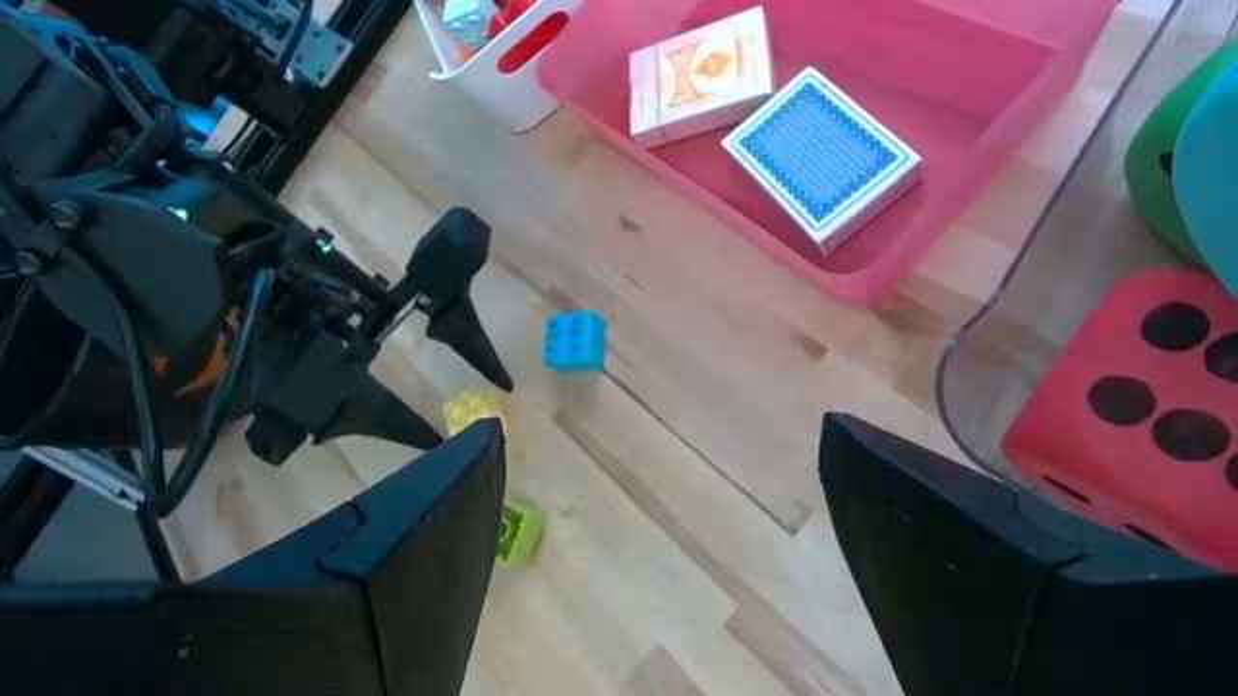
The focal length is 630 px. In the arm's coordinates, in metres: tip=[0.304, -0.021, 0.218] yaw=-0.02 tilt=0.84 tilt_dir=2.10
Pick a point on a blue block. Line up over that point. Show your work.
Blue block: at (573, 327)
Where the gripper would land: (884, 517)
Gap right in the image ≈ -0.158 m
Gap up in the image ≈ 0.114 m
Image right, in the arm's axes = (cos(yaw), sin(yaw)) = (cos(-0.02), sin(-0.02)) = (1.000, -0.020)
Image up, in the arm's axes = (-sin(yaw), cos(yaw)) = (0.020, 1.000)
Move = gap right × image right + gap up × image up = -0.158 × (1.000, -0.020) + 0.114 × (0.020, 1.000) = (-0.156, 0.117) m
Target = tip + move = (0.304, -0.021) + (-0.156, 0.117) = (0.148, 0.096) m
Distance to move = √((-0.156)² + 0.117²) = 0.195 m
Lined up before moving (within 0.02 m)? 0.195 ≥ 0.02, so no
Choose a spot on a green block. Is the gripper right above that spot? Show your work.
Green block: at (523, 519)
Where the gripper would land: (884, 517)
Gap right in the image ≈ -0.194 m
Gap up in the image ≈ 0.003 m
Image right, in the arm's axes = (cos(yaw), sin(yaw)) = (cos(-0.02), sin(-0.02)) = (1.000, -0.020)
Image up, in the arm's axes = (-sin(yaw), cos(yaw)) = (0.020, 1.000)
Move = gap right × image right + gap up × image up = -0.194 × (1.000, -0.020) + 0.003 × (0.020, 1.000) = (-0.194, 0.007) m
Target = tip + move = (0.304, -0.021) + (-0.194, 0.007) = (0.110, -0.014) m
Distance to move = √((-0.194)² + 0.007²) = 0.194 m
Lined up (within 0.02 m)? 0.194 ≥ 0.02, so no
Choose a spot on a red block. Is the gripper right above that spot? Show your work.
Red block: at (1119, 441)
Where the gripper would land: (884, 517)
Gap right in the image ≈ 0.084 m
Gap up in the image ≈ 0.018 m
Image right, in the arm's axes = (cos(yaw), sin(yaw)) = (cos(-0.02), sin(-0.02)) = (1.000, -0.020)
Image up, in the arm's axes = (-sin(yaw), cos(yaw)) = (0.020, 1.000)
Move = gap right × image right + gap up × image up = 0.084 × (1.000, -0.020) + 0.018 × (0.020, 1.000) = (0.084, 0.016) m
Target = tip + move = (0.304, -0.021) + (0.084, 0.016) = (0.388, -0.005) m
Distance to move = √(0.084² + 0.016²) = 0.086 m
Lined up (within 0.02 m)? 0.086 ≥ 0.02, so no
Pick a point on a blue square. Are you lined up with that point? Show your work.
Blue square: at (815, 151)
Where the gripper would land: (884, 517)
Gap right in the image ≈ -0.009 m
Gap up in the image ≈ 0.192 m
Image right, in the arm's axes = (cos(yaw), sin(yaw)) = (cos(-0.02), sin(-0.02)) = (1.000, -0.020)
Image up, in the arm's axes = (-sin(yaw), cos(yaw)) = (0.020, 1.000)
Move = gap right × image right + gap up × image up = -0.009 × (1.000, -0.020) + 0.192 × (0.020, 1.000) = (-0.005, 0.192) m
Target = tip + move = (0.304, -0.021) + (-0.005, 0.192) = (0.299, 0.171) m
Distance to move = √((-0.005)² + 0.192²) = 0.192 m
Lined up (within 0.02 m)? 0.192 ≥ 0.02, so no
